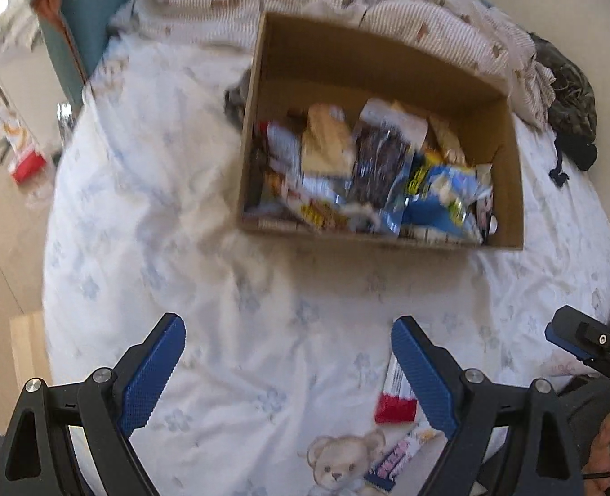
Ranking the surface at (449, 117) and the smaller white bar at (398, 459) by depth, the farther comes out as the surface at (449, 117).
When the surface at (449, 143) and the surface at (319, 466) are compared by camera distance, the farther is the surface at (449, 143).
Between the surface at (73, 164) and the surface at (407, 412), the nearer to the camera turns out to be the surface at (407, 412).
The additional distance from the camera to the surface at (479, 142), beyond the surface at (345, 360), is 5.4cm.
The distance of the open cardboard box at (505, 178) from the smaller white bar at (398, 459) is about 30.7cm.
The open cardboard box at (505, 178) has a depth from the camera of 24.6cm.
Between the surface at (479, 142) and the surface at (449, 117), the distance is 5.8cm.
